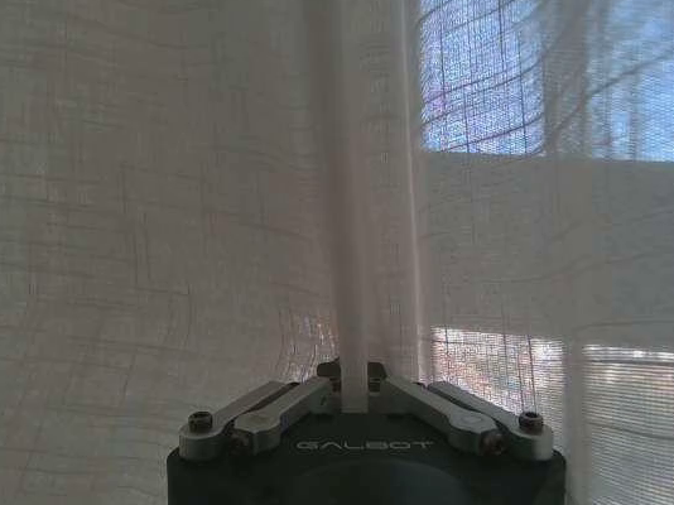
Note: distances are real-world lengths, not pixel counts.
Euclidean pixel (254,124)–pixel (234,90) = 19 millimetres
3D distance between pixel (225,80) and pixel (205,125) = 23 millimetres
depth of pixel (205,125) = 194 millimetres
